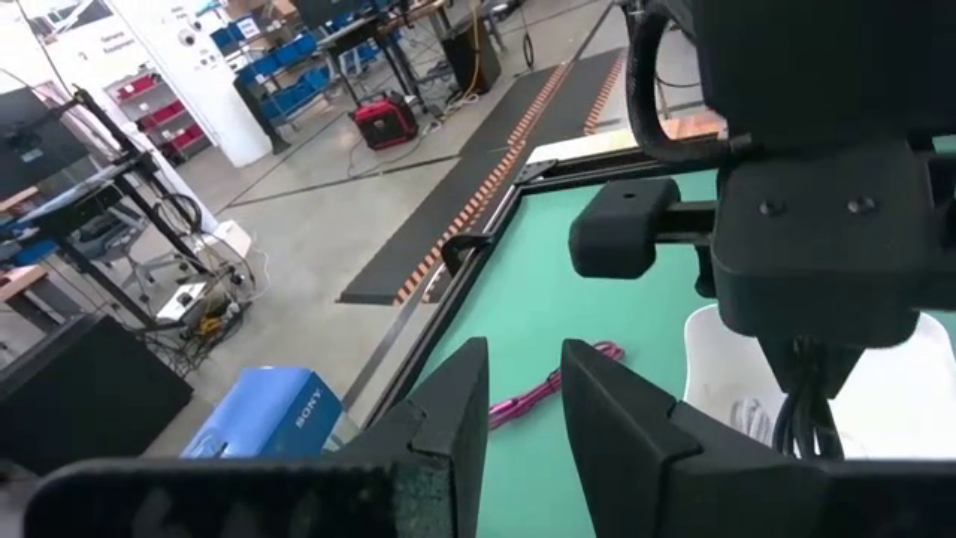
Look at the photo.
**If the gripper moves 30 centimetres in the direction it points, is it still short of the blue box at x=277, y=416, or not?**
No

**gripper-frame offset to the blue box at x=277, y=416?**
0.134 metres to the left, 0.124 metres down and 0.146 metres forward

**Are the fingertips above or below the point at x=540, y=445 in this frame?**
Above

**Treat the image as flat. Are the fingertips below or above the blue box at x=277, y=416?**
Above

